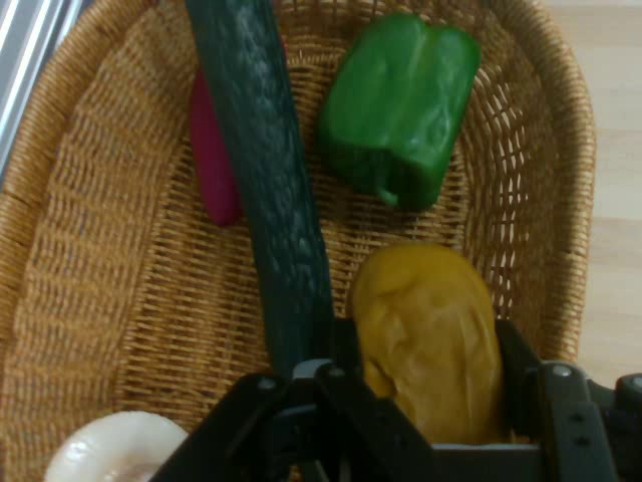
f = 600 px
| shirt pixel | Not in this picture |
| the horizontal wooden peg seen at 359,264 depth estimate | Not visible |
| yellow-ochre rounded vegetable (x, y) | 428,336 |
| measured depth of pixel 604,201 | 31.5 centimetres |
